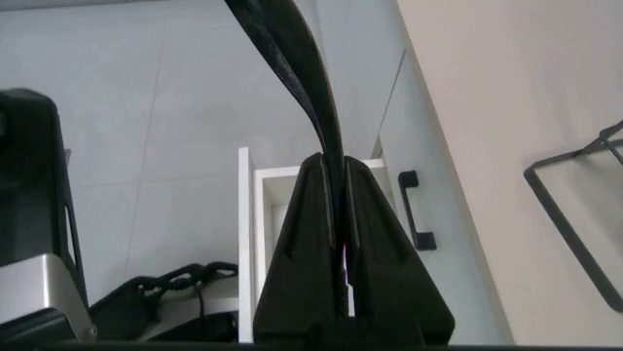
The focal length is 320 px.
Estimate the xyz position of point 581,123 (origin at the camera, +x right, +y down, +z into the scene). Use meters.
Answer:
(0.264, -0.048, 0.304)

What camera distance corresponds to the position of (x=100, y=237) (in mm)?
1137

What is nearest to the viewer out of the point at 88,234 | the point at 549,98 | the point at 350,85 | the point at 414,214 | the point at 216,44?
the point at 549,98

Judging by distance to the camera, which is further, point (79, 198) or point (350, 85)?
point (79, 198)

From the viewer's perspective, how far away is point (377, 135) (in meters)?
0.606

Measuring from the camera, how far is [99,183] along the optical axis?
4.026 ft

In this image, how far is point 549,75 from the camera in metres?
0.331

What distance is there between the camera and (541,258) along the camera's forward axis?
245 mm

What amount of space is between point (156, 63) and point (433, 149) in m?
1.460

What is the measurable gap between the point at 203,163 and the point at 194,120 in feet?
0.683

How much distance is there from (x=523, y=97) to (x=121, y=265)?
122.0 cm

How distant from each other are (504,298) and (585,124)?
0.657 ft

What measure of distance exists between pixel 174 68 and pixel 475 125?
56.16 inches

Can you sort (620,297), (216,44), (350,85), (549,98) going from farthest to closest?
1. (216,44)
2. (350,85)
3. (549,98)
4. (620,297)

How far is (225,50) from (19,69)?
3.313 ft

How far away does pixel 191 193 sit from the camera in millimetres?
1173

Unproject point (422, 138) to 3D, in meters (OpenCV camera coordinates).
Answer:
(0.138, -0.042, 0.384)

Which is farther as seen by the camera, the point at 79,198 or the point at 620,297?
the point at 79,198

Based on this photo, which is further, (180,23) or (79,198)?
(180,23)

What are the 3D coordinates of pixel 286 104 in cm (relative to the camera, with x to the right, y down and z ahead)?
(-9.0, -27.8, 128.9)

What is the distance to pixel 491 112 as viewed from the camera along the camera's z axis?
1.008ft

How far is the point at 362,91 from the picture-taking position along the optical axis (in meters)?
0.681

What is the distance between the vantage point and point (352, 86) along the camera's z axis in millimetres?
767
